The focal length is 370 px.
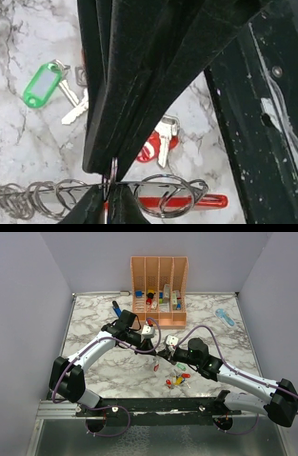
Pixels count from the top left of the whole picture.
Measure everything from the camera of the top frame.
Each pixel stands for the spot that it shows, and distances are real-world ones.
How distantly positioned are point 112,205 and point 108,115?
0.098ft

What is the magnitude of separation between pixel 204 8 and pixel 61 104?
0.265m

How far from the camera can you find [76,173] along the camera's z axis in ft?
1.071

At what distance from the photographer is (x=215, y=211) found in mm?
343

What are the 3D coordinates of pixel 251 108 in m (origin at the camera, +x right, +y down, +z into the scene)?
(0.107, -0.003, 0.400)

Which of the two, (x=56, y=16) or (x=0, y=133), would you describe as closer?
(x=0, y=133)

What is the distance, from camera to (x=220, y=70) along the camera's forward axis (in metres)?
0.410

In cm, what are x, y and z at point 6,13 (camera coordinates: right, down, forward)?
(-14.4, -9.8, 37.5)

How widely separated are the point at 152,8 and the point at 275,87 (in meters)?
0.336

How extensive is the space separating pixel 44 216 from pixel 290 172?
244 mm

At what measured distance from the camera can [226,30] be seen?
110 millimetres

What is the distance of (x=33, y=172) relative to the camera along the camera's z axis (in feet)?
1.042

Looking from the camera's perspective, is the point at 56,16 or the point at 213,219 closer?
the point at 213,219

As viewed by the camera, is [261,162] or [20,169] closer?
[20,169]

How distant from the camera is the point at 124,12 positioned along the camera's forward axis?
0.104 m

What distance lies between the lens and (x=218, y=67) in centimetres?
41.1

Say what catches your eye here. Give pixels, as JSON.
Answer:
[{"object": "keyring", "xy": [184, 197]}]

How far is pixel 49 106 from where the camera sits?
34.6 cm
